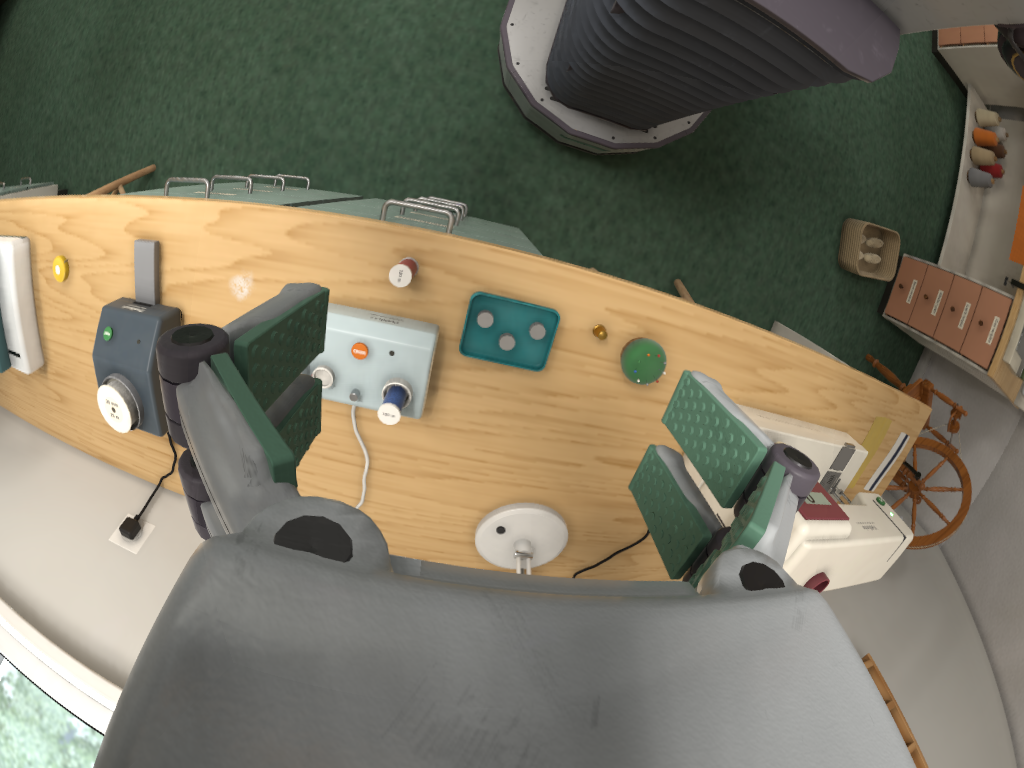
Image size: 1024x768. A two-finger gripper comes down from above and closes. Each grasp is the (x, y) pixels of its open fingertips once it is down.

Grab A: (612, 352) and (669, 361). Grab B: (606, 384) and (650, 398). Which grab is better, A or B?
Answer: A

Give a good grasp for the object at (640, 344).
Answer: [[618, 378], [664, 339]]

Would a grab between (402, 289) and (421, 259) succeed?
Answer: Yes

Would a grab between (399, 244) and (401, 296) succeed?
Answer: Yes

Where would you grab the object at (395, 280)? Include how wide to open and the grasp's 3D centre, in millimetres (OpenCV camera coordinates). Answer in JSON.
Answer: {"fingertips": [[392, 257], [418, 283]], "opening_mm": 46, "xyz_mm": [-129, -137, 476]}

